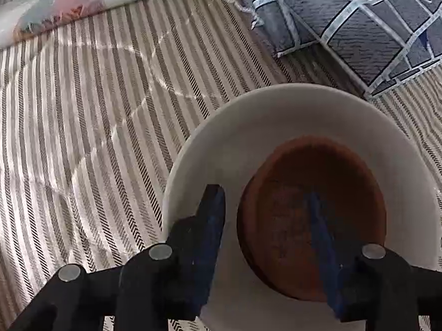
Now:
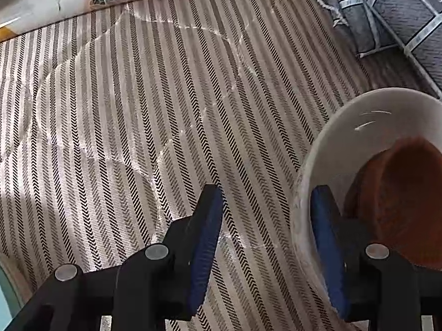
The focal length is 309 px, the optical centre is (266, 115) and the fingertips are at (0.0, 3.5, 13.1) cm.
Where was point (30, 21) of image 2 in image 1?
out of view
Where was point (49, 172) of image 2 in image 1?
out of view
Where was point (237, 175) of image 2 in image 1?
[144, 190]
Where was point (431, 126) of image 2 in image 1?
[338, 122]
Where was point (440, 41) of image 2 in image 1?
[358, 28]
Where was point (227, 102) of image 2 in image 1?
[136, 117]
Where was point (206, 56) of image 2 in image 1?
[119, 74]
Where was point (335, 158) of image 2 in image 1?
[220, 164]
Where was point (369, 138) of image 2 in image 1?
[259, 142]
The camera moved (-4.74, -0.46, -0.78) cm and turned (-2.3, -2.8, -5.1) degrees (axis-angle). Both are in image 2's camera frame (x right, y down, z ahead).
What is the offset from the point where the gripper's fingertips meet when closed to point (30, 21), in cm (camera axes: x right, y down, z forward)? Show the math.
Same point in image 1: out of view, so can't triangulate
Depth ≈ 17.4 cm
Right of the camera ≈ -17.8 cm
Down from the camera ≈ -7.1 cm
From the fingertips = (right, down, depth) - fingertips = (-17.8, -7.1, 17.4) - (0.0, 3.5, 13.1) = (-17.8, -10.6, 4.3) cm
Between the fingers? no
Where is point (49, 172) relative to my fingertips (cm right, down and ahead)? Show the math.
Same point in image 1: out of view, so can't triangulate
Depth ≈ 15.0 cm
Right of the camera ≈ -13.0 cm
Down from the camera ≈ 3.4 cm
From the fingertips = (right, down, depth) - fingertips = (-13.0, 3.4, 15.0) - (0.0, 3.5, 13.1) = (-13.0, -0.1, 1.9) cm
Between the fingers? no
